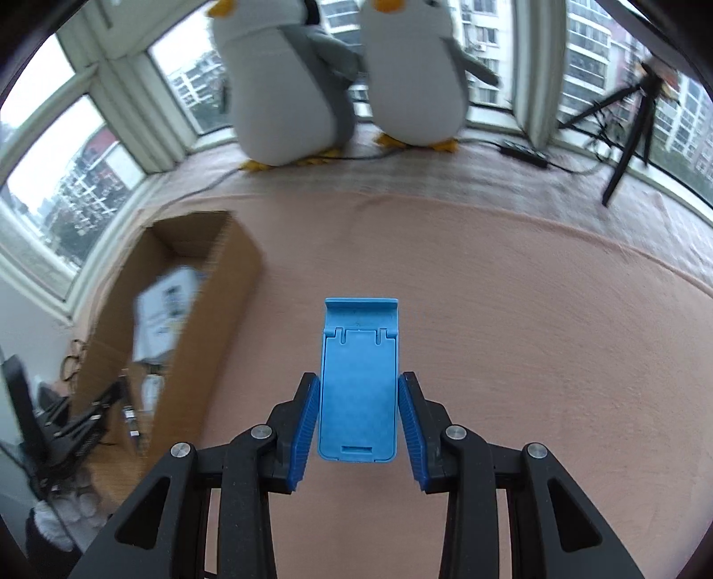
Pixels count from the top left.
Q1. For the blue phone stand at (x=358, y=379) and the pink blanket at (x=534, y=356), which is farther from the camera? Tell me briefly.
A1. The pink blanket, by depth.

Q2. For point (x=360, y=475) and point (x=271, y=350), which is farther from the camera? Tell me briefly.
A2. Point (x=271, y=350), by depth.

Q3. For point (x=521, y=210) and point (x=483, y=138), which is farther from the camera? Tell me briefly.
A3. Point (x=483, y=138), by depth.

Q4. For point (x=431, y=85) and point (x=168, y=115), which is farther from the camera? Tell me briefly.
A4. Point (x=168, y=115), by depth.

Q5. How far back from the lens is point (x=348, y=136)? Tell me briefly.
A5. It's 30.0 cm away.

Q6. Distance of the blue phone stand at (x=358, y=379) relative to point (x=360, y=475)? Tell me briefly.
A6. Roughly 8.5 cm.

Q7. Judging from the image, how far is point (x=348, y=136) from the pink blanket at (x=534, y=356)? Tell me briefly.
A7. Roughly 31.7 cm.

